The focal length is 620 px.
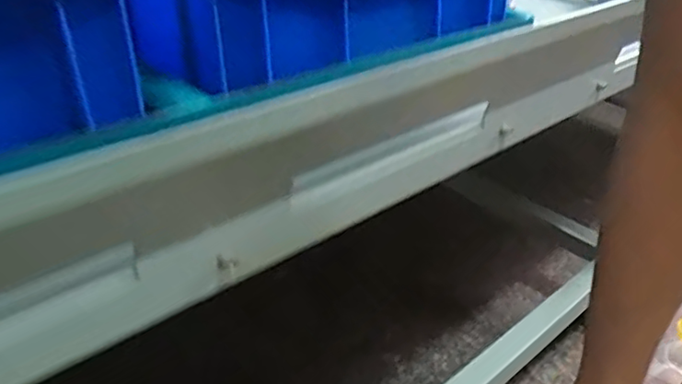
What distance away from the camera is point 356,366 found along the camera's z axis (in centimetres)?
119.2

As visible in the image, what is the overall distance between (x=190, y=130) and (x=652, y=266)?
0.286 meters

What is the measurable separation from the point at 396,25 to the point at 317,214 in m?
0.143

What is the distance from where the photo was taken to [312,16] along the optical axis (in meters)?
0.395

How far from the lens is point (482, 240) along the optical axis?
1314 millimetres

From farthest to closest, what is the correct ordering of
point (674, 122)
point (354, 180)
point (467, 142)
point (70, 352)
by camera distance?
point (467, 142) → point (354, 180) → point (70, 352) → point (674, 122)

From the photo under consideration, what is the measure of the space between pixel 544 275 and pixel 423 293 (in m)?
0.251

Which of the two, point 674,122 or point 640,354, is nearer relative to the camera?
point 674,122

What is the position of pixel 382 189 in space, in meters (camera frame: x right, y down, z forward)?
(0.034, -0.002, 0.478)

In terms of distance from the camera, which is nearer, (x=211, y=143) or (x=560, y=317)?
(x=211, y=143)

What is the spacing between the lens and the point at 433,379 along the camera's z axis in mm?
998

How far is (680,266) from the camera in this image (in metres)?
0.359

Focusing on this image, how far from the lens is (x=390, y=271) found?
124.7 cm

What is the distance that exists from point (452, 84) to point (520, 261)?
94.8 cm

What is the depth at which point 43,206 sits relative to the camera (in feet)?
0.997

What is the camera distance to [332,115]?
1.289 ft

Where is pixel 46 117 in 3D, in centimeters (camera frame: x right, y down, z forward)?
(-14.3, -3.8, 35.4)

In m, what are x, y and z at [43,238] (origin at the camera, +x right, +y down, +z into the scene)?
(-0.128, 0.020, 0.316)

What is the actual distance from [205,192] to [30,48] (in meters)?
0.105

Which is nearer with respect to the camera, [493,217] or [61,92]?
[61,92]

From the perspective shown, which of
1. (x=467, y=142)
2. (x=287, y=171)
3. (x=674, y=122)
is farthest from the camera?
(x=467, y=142)

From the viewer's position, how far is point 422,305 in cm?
126.7

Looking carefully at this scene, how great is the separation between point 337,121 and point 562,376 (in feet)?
2.534
